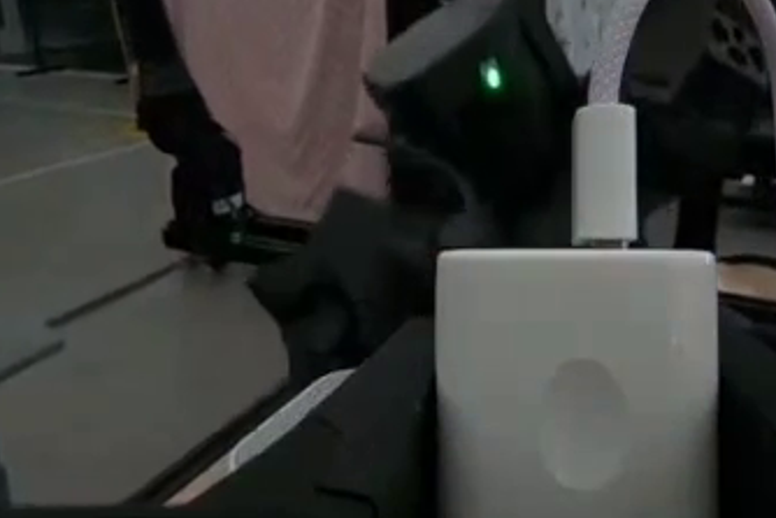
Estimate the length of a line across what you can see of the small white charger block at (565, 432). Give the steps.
True size ≈ 3.1 cm
Opposite edges: (440, 432), (716, 432)
Size in pixels = 716 - 440 = 276 px
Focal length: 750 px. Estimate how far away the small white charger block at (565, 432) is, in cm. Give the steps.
Depth = focal length × true size / size in pixels = 750 × 3.1 / 276 = 8.4 cm
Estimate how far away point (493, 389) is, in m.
0.082
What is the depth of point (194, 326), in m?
2.405
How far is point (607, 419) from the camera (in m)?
0.081
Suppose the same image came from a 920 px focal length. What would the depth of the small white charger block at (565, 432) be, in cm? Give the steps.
Depth = focal length × true size / size in pixels = 920 × 3.1 / 276 = 10.3 cm
